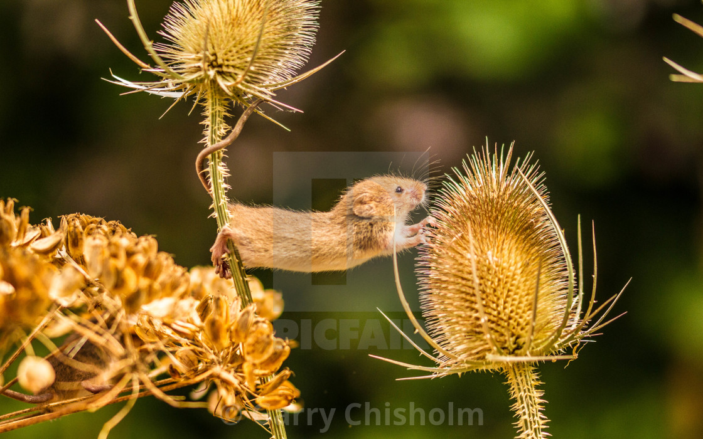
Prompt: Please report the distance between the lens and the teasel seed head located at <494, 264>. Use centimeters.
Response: Maybe 22.3 cm.

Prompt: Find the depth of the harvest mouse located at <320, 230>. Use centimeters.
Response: That's 26.4 cm.

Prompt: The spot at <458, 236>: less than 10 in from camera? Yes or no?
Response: yes

